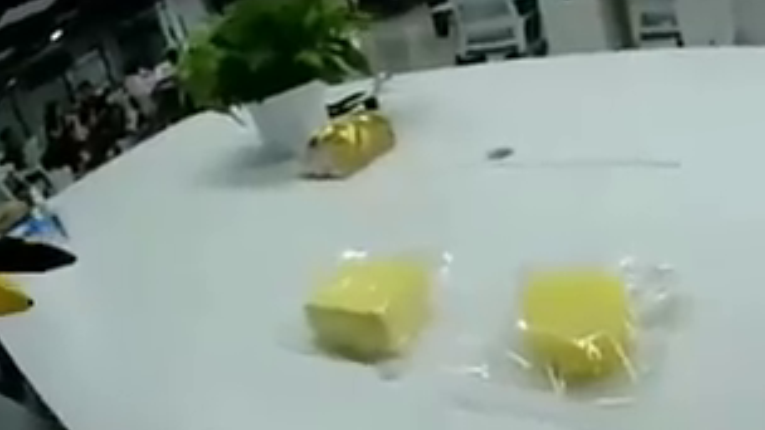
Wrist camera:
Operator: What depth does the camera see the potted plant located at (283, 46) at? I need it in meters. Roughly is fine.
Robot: 0.89 meters
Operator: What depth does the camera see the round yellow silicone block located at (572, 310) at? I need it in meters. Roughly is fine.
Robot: 0.34 meters
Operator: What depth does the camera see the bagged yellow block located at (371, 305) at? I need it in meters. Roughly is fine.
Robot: 0.41 meters
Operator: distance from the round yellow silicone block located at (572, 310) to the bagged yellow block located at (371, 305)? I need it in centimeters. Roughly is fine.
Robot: 15 centimeters
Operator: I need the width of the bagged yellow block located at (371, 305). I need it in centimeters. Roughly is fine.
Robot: 10 centimeters
